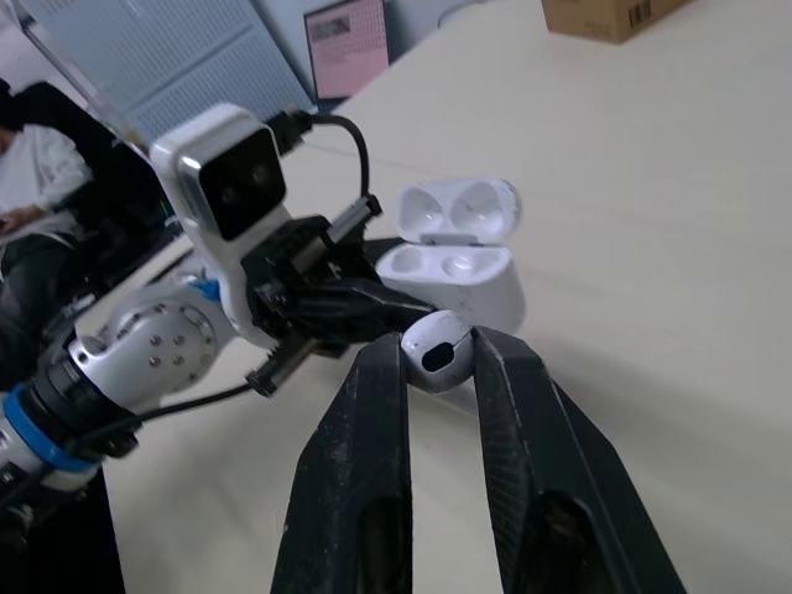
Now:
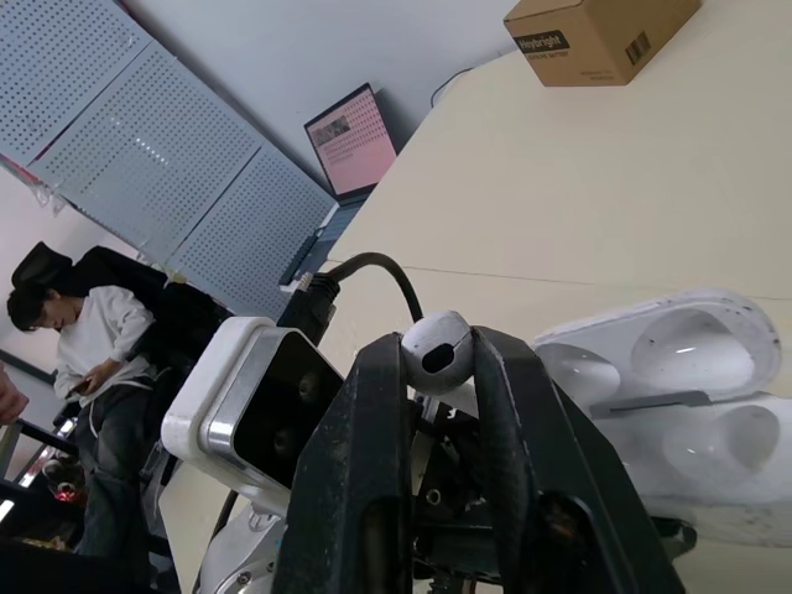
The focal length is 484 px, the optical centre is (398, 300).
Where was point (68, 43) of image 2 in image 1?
out of view
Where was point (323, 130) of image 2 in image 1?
[323, 26]
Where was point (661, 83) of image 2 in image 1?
[650, 49]
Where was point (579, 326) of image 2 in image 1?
moved
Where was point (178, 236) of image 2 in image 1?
[142, 92]
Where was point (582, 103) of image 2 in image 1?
[578, 51]
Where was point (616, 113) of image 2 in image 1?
[605, 65]
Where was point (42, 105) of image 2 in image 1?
out of view
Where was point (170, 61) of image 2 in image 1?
out of view
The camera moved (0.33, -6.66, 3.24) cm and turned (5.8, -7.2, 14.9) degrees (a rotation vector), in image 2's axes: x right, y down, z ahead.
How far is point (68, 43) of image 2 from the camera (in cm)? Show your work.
Match in image 1: out of view, so can't triangulate
Estimated depth ≈ 113.2 cm
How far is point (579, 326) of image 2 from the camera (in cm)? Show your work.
Match in image 1: it moved, so can't triangulate
Estimated depth ≈ 10.3 cm
